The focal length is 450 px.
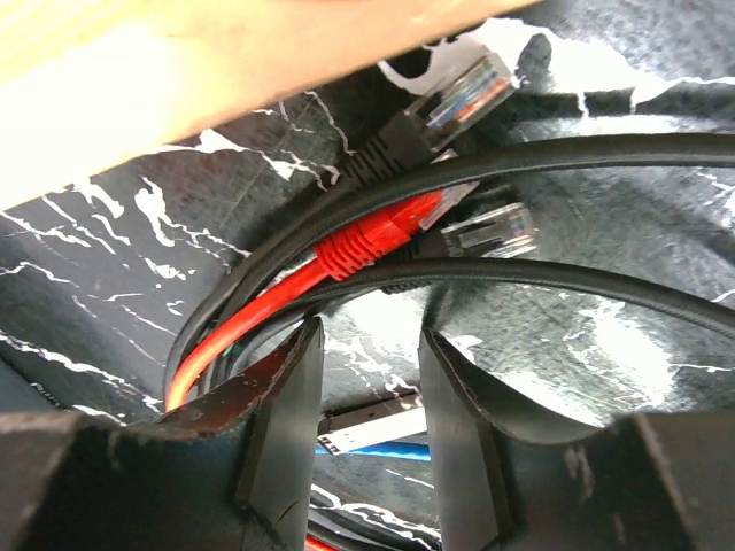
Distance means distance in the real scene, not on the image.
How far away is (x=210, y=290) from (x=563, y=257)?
0.379 feet

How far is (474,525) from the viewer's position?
70 millimetres

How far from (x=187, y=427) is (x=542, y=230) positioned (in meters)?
0.097

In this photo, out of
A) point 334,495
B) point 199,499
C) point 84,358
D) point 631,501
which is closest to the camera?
point 631,501

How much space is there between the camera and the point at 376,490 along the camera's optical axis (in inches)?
8.90

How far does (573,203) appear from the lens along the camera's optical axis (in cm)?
11.4

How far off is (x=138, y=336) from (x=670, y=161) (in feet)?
0.613

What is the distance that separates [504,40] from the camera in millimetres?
95

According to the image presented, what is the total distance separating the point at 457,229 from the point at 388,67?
43 mm

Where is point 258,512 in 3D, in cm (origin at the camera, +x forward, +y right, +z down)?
(7.0, -1.8, 3.6)

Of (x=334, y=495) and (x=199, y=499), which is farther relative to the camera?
(x=334, y=495)

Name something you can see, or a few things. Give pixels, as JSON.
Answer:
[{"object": "wooden tray", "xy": [172, 80]}]

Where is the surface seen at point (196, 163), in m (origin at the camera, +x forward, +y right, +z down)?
(0.127, -0.050, -0.033)

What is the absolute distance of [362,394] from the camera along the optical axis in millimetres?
179

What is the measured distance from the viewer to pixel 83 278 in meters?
0.166

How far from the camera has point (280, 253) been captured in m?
0.119

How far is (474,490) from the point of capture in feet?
0.213

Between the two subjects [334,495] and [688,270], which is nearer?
[688,270]
